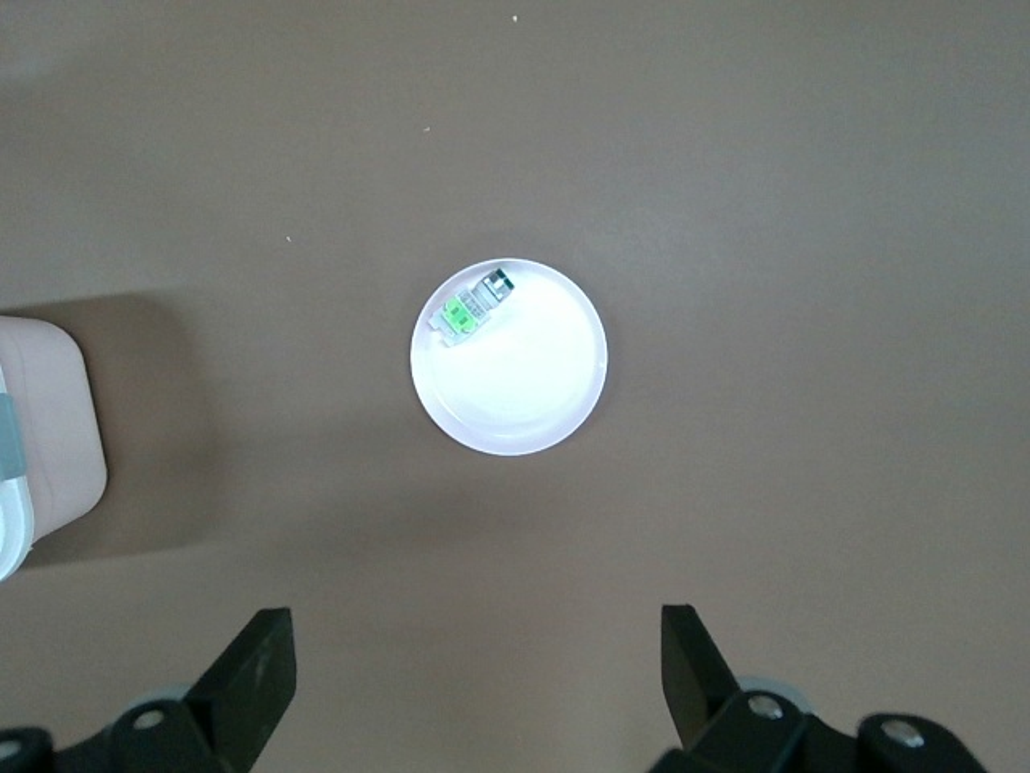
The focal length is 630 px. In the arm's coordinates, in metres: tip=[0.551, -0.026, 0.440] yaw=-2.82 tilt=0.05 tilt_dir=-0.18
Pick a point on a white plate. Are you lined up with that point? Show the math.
White plate: at (531, 405)
Where the gripper would land: (522, 408)
Error right in the image ≈ 0.009 m
Error up in the image ≈ 0.003 m
Image right, in the arm's axes = (cos(yaw), sin(yaw)) = (cos(-2.82), sin(-2.82)) = (-0.949, -0.316)
Image up, in the arm's axes = (-sin(yaw), cos(yaw)) = (0.316, -0.949)
Move = error right × image right + error up × image up = 0.009 × (-0.949, -0.316) + 0.003 × (0.316, -0.949) = (-0.008, -0.006) m
Target = tip + move = (0.551, -0.026) + (-0.008, -0.006) = (0.543, -0.032) m
Length of the move = √((-0.008)² + (-0.006)²) = 0.010 m
Lined up (within 0.02 m)? 0.010 < 0.02, so yes
